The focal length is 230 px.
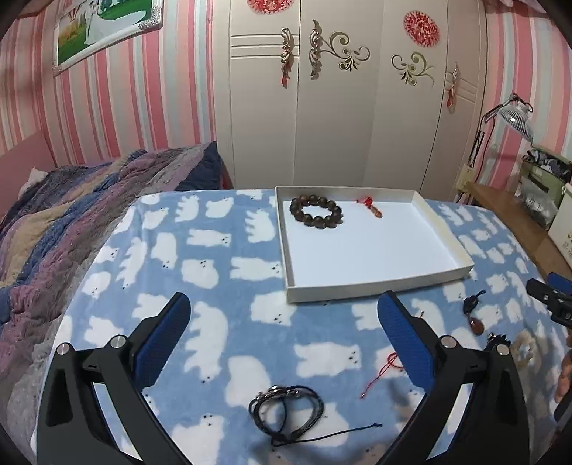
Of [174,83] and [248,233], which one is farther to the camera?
[174,83]

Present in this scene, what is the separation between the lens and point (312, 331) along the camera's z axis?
253 millimetres

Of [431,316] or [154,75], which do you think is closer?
[431,316]

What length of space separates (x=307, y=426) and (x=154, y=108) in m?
1.974

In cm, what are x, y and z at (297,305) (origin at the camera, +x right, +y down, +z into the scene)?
(1.5, 9.3, 28.1)

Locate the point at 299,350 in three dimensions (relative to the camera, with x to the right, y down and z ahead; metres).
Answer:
(0.015, 0.133, 0.234)

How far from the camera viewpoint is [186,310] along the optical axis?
0.335 feet

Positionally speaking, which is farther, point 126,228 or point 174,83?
point 174,83

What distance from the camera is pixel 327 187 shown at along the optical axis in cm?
44.5

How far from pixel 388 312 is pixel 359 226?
326mm

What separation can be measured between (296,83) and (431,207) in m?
0.800

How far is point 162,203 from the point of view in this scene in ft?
1.425

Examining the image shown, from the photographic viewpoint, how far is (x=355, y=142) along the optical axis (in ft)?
3.539

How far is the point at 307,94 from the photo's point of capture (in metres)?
0.917

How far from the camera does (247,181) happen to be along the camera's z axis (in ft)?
3.957

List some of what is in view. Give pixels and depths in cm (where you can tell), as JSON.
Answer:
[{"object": "thin red string", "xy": [384, 368]}, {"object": "bear-print blanket", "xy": [216, 268], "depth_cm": 31.6}, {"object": "white tray", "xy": [375, 287], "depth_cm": 27.6}, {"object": "small red charm", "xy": [371, 207], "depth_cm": 44.6}, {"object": "wooden bead bracelet", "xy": [316, 211]}, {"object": "black cord bracelet", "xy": [286, 405]}]

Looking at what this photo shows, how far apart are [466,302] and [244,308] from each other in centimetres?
33.6

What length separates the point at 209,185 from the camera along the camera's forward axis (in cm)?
96.3
